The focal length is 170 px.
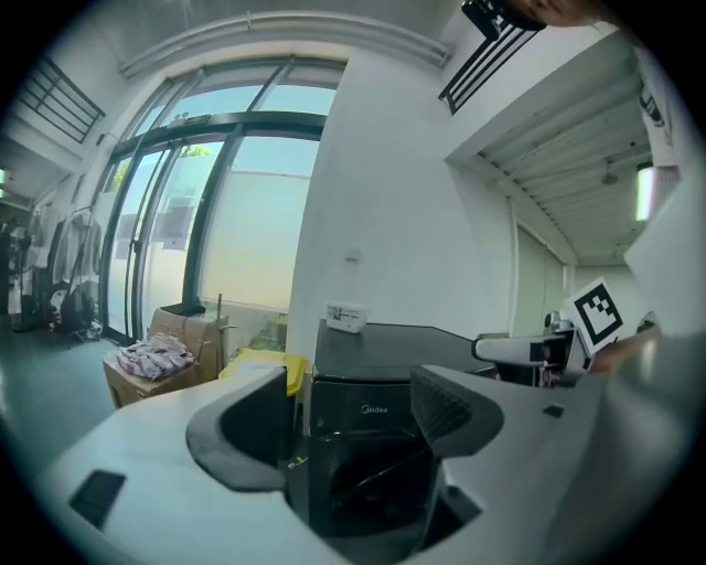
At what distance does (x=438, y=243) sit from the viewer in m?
1.295

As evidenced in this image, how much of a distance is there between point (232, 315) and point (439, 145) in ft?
8.637

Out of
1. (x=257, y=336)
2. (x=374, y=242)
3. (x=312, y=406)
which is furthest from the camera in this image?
(x=257, y=336)

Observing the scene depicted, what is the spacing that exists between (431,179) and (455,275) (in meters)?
0.905

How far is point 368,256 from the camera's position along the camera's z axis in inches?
46.07

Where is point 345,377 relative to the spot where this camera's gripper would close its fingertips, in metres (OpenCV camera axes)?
(-0.017, 0.109, 0.160)

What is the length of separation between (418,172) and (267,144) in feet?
5.147

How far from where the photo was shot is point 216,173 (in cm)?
120.0

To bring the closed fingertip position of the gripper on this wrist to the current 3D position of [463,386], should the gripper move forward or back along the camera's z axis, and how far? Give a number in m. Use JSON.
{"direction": "back", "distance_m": 0.059}

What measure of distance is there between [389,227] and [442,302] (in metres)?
0.769

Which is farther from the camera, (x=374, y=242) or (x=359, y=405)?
(x=374, y=242)

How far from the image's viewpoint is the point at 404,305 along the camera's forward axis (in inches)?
48.48

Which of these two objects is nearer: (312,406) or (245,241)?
(312,406)

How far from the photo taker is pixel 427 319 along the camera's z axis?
50.28 inches

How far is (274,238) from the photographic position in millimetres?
1349

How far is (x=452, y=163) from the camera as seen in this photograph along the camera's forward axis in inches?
53.39

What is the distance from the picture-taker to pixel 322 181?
1.094 metres

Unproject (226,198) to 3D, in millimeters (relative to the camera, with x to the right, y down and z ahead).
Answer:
(-1187, -835, 1267)

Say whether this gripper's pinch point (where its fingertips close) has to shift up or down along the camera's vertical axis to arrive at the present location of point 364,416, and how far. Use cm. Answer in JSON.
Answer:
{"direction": "down", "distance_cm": 18.1}

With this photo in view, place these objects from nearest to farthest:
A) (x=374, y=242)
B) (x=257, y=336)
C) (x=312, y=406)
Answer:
(x=312, y=406)
(x=374, y=242)
(x=257, y=336)

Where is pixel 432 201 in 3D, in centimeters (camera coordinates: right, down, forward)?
(72.0, -73.9, 128.7)

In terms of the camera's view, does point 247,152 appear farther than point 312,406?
Yes

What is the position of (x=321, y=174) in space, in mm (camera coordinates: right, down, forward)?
(-217, -819, 1092)

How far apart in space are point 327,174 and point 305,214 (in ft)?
1.197

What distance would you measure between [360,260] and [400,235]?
15.26 inches

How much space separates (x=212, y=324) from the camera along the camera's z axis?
84.3cm

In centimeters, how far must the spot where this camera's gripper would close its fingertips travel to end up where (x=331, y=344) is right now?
34.7
